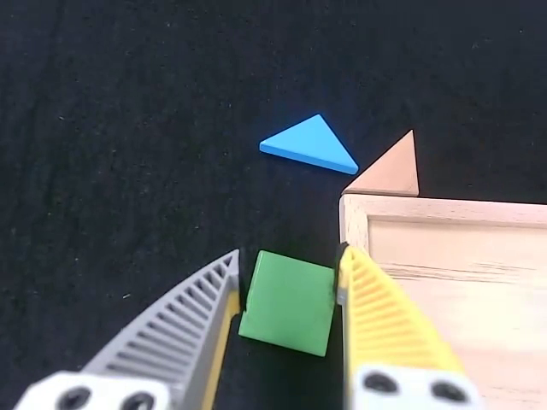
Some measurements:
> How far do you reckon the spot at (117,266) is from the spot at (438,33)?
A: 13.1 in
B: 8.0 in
B
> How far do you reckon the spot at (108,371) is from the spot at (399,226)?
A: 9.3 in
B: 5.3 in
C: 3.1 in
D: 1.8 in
B
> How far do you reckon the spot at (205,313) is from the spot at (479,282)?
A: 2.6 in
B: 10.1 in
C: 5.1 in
C
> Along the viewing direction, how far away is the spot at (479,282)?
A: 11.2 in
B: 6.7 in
B
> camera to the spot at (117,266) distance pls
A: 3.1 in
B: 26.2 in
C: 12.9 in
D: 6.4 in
D
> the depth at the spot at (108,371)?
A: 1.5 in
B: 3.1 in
B
